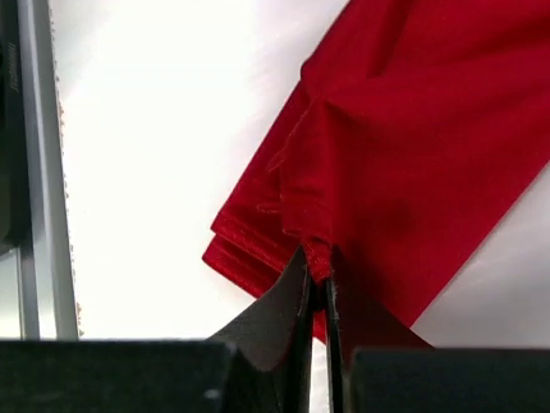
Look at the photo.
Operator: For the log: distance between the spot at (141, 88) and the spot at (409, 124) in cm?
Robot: 13.8 cm.
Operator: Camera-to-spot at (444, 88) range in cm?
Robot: 14.6 cm.
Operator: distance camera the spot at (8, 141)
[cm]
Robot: 24.9 cm.
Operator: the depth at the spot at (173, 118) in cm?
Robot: 22.2 cm.
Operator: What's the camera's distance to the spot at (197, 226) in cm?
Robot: 20.0 cm.
